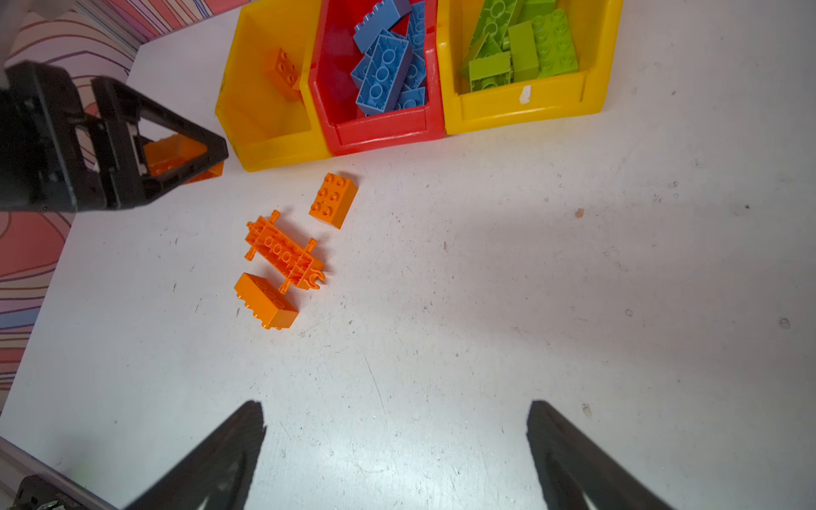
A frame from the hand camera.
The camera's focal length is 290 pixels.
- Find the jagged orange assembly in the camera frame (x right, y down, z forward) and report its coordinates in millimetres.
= (-110, -2, 297)
